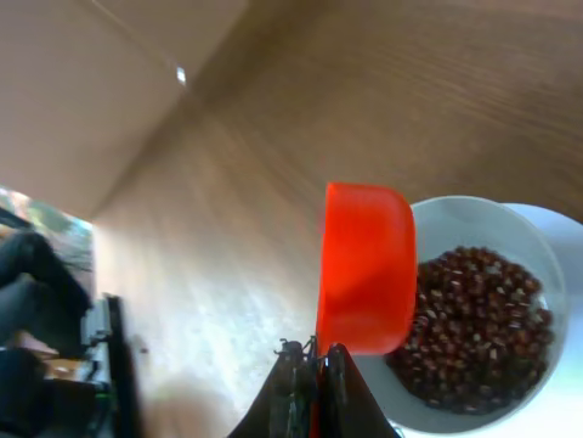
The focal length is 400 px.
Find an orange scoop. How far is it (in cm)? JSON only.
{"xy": [369, 260], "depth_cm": 10.4}
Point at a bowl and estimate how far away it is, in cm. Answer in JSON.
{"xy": [459, 220], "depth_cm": 22.4}
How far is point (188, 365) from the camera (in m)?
0.44
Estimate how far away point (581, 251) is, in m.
0.20
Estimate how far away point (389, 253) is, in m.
0.11
